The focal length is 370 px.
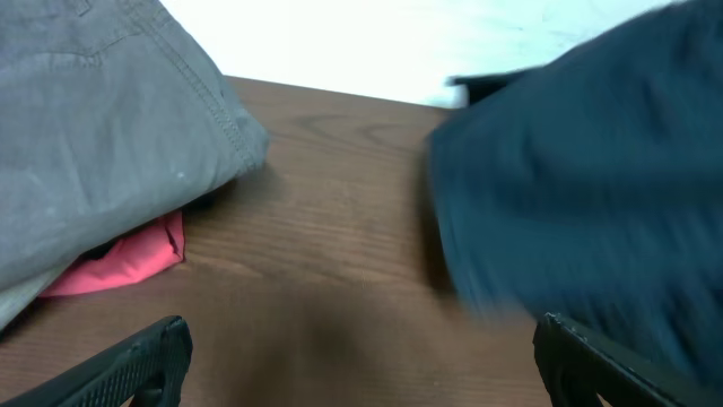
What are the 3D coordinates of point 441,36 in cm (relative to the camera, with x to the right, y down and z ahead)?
(10.7, -23.5, 51.4)

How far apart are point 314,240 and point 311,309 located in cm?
7.5

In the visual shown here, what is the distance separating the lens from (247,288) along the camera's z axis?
313 millimetres

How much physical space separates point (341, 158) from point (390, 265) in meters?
0.162

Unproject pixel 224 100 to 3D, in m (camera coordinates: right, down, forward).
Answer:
(-0.105, -0.078, 0.273)

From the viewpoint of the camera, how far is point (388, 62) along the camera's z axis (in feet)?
1.770

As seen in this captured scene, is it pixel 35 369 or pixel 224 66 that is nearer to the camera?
pixel 35 369

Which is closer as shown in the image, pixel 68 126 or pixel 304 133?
pixel 68 126

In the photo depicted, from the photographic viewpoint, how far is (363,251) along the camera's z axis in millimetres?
362

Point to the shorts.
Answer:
[588, 192]

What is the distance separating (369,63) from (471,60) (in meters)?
0.149

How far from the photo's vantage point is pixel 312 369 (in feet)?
0.905

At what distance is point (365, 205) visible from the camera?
40.8cm

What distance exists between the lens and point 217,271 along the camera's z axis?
319mm

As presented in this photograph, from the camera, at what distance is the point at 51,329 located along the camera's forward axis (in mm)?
263

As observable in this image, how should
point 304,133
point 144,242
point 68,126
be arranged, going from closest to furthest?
1. point 68,126
2. point 144,242
3. point 304,133

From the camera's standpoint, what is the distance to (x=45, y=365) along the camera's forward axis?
0.809ft

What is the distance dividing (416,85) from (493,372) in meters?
0.417
